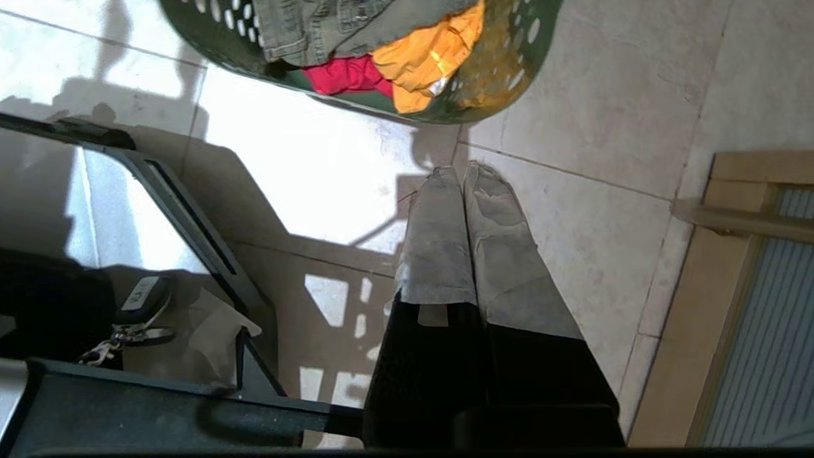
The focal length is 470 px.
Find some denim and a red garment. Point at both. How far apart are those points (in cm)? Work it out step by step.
Denim: pixel (322, 24), depth ≈ 51.2 cm
Red garment: pixel (344, 75), depth ≈ 56.3 cm
Offset in the image plane ≈ 4.6 cm
Depth offset = 56.3 - 51.2 = 5.1 cm
Total distance = √(offset in the image plane² + depth offset²) = √(4.6² + 5.1²) = 6.9 cm
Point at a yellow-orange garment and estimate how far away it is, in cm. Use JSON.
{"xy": [418, 60], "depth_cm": 53.5}
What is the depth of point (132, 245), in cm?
36.7
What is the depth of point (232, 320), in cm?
38.3
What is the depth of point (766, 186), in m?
0.581
